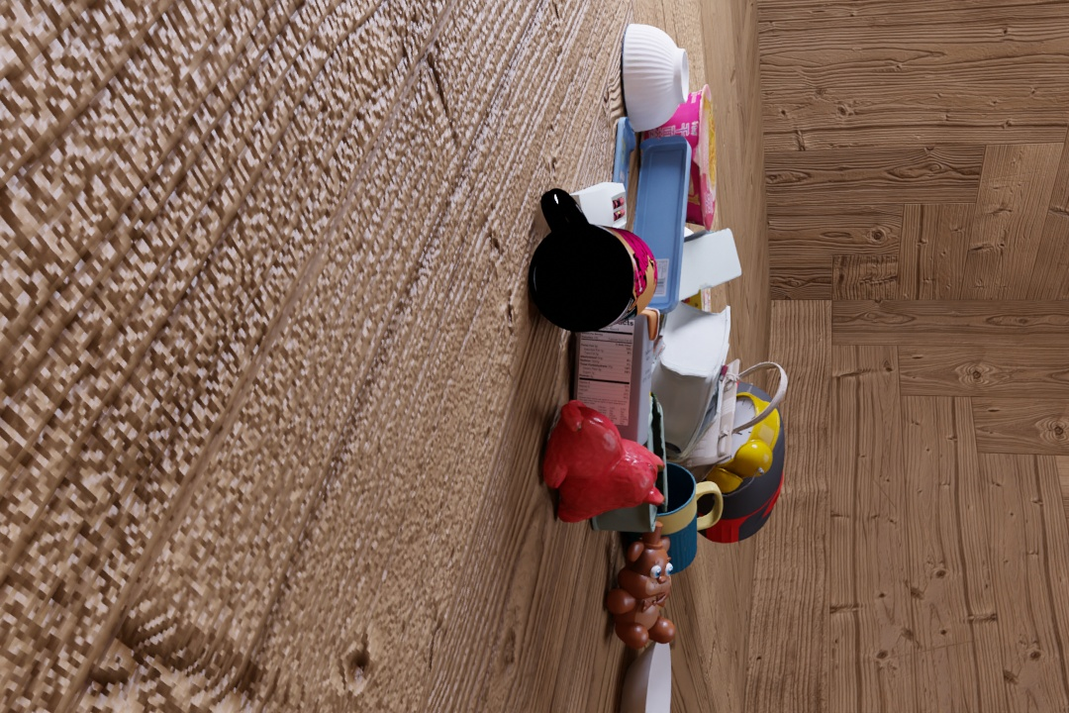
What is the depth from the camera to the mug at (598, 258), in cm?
72.4
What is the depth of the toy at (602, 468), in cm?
74.4
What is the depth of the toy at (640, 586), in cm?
96.7
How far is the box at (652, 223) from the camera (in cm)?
96.7
